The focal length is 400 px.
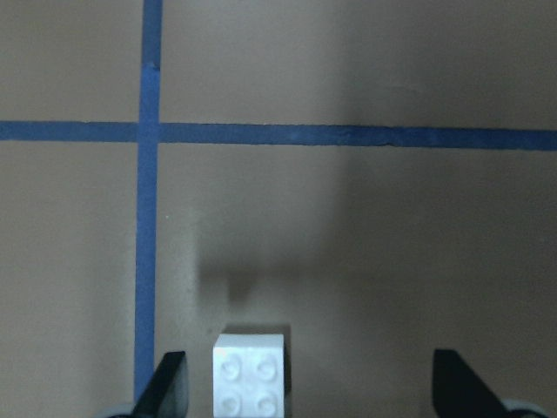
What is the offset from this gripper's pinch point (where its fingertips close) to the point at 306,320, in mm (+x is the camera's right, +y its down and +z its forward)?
(-1, -11, 12)

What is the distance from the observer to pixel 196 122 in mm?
173

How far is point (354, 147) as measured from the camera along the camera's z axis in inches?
6.72

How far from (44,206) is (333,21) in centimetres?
14.9

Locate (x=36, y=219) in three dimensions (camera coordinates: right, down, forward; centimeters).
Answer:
(-10.7, 0.5, 17.5)

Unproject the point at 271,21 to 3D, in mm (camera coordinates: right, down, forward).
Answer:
(-4, -81, 175)

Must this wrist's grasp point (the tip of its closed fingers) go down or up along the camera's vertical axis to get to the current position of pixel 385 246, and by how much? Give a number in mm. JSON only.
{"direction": "up", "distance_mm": 42}

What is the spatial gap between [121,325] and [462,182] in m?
0.16

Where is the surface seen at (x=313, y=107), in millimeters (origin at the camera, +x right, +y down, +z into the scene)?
(13, -43, 171)

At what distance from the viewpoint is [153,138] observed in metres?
0.17

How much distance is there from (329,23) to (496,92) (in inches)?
3.04

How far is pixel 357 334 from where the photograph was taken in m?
0.17

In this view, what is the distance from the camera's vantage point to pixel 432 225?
0.17 meters

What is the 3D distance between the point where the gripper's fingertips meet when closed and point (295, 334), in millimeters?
15

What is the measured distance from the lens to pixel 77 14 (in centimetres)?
17.4

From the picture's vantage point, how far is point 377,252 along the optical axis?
17.1 centimetres

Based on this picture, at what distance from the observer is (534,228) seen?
0.554 feet

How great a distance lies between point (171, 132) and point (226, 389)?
0.11 meters

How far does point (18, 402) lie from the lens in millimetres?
177

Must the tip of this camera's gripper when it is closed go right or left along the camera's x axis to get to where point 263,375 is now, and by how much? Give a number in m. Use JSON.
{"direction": "left", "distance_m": 0.020}

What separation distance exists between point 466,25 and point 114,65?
0.499 feet

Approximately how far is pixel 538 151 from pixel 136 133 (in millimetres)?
172
